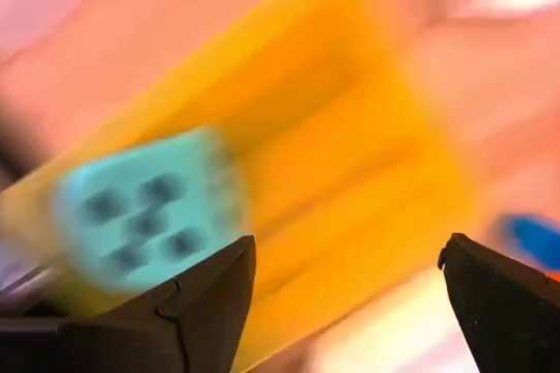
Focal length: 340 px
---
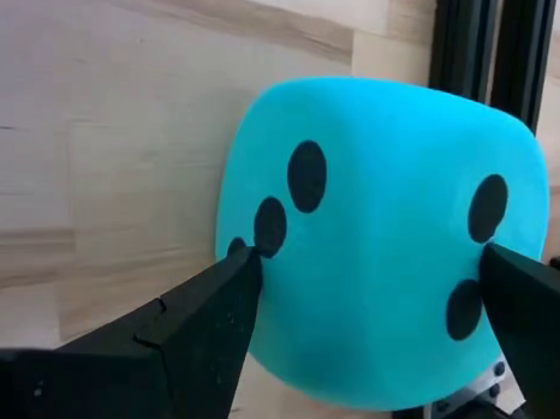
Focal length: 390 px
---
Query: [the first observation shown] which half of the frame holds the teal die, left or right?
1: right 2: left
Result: 2
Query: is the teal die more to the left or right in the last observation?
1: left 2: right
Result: 2
